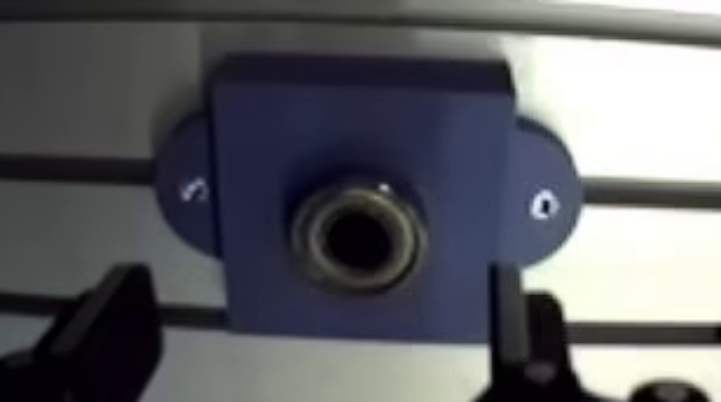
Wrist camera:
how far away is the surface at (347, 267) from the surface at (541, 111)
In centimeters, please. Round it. 7
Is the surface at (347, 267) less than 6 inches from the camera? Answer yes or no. No
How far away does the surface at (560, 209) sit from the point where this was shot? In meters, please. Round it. 0.24
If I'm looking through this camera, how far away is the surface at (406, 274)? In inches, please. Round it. 9
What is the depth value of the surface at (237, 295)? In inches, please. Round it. 10
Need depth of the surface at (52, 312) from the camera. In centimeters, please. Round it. 29
